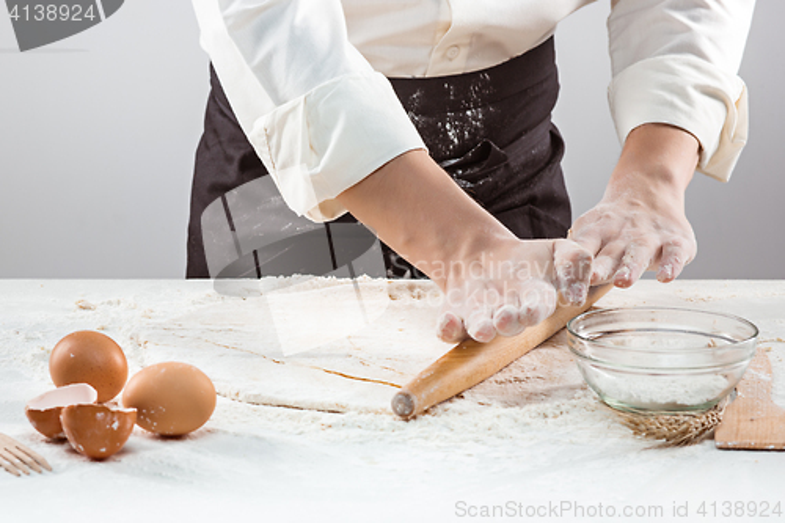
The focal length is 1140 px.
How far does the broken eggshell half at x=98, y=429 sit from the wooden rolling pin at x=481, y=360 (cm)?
About 28.2 cm.
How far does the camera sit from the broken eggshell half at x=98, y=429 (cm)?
About 71.0 cm.
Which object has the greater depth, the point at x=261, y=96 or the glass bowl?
The point at x=261, y=96.
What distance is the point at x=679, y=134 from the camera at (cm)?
About 108.0 cm.
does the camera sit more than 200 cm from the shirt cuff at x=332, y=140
No.
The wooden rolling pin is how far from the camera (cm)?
About 83.9 cm.
